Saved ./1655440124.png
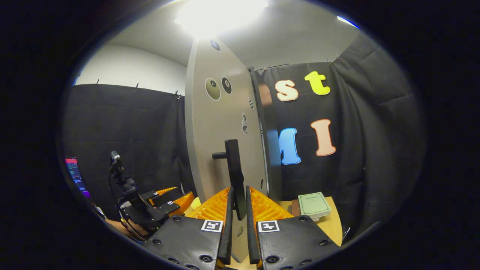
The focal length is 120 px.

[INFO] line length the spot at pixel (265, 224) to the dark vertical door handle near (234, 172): 8 centimetres.
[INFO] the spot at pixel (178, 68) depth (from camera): 170 centimetres.
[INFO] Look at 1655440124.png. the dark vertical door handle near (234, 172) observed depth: 13 centimetres.
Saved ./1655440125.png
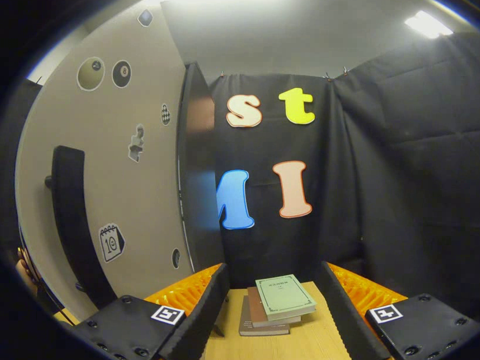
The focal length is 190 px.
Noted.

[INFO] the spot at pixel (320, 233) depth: 78 centimetres.
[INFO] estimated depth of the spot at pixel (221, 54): 92 centimetres.
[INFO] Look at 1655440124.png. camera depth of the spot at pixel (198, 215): 7 centimetres.
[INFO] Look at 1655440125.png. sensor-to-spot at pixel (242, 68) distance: 91 centimetres.
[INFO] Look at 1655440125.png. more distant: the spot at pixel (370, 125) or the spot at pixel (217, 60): The spot at pixel (217, 60).
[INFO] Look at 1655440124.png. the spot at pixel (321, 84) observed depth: 68 centimetres.
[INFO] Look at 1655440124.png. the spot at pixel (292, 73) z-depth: 78 centimetres.
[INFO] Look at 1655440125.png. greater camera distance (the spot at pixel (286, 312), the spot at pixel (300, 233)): The spot at pixel (300, 233).
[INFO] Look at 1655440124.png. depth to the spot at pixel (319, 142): 70 centimetres.
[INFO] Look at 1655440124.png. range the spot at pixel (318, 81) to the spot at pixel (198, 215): 105 centimetres.
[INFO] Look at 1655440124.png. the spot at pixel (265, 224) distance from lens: 6 centimetres.
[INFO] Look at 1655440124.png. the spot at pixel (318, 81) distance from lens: 69 centimetres.
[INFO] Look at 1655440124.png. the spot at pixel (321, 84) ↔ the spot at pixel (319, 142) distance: 51 centimetres.
